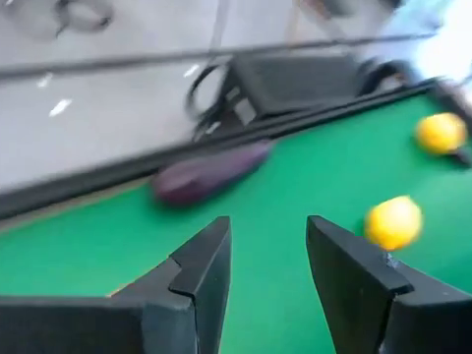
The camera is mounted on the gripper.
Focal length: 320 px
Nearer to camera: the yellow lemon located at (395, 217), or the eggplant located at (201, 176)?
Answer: The eggplant.
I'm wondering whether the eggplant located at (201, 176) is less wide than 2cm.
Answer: No.
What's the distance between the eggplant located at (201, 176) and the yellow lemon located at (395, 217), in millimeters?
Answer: 217mm.
